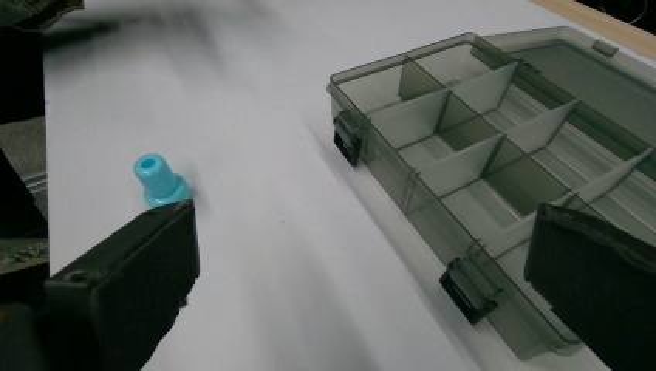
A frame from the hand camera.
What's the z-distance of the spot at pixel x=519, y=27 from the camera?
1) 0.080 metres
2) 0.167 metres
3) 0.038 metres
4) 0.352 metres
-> 4)
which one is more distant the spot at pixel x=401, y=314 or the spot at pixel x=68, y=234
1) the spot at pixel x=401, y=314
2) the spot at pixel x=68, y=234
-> 2)
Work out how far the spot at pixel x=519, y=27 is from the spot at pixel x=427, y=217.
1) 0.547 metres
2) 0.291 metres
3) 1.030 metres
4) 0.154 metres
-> 2)
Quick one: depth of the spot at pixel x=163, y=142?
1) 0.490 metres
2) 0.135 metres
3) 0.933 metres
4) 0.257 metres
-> 4)
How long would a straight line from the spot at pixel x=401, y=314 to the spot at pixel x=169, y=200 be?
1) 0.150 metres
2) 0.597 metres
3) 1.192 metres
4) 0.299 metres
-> 1)
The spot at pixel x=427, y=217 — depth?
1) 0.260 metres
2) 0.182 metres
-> 2)
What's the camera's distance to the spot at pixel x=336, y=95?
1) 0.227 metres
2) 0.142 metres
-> 1)
